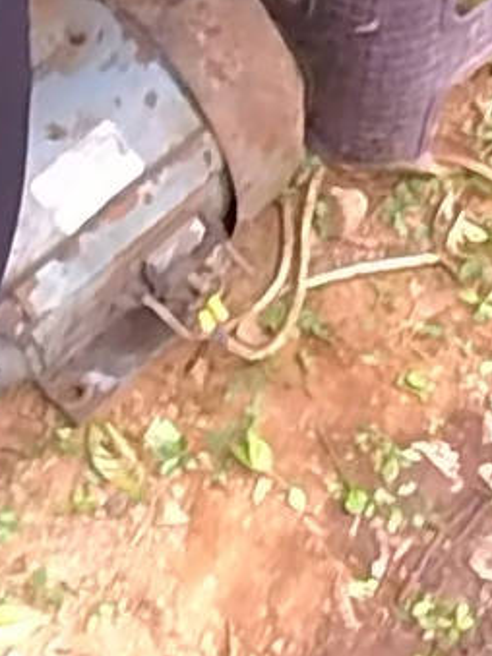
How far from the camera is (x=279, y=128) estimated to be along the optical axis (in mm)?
573

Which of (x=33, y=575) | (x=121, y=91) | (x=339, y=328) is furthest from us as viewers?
(x=339, y=328)

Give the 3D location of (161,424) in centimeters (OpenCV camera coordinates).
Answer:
(-4.9, 5.6, 62.0)

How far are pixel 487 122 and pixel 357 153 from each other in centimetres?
8.4

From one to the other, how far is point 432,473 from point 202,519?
134 millimetres

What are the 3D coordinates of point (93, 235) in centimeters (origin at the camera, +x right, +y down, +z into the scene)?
(-7.2, -4.3, 52.2)

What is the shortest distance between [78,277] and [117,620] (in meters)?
0.190

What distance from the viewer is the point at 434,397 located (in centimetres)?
62.6

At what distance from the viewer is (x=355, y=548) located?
58.9cm

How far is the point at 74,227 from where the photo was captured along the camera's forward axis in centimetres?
53.2

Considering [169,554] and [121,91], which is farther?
[169,554]

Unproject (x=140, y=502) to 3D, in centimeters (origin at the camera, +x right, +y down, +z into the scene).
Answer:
(-5.9, 9.8, 60.0)

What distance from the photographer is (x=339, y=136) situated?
678 millimetres

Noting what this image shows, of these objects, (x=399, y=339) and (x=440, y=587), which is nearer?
(x=440, y=587)

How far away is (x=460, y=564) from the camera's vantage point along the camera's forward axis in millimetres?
583

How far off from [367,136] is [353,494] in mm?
218

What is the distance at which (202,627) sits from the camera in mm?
576

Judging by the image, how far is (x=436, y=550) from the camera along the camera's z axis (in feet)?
1.928

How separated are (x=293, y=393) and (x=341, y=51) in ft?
0.627

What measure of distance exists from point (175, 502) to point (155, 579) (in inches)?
1.76

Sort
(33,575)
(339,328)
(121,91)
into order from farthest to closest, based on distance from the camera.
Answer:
(339,328) → (33,575) → (121,91)

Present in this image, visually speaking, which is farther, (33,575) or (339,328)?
(339,328)

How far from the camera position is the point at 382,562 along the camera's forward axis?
584 mm
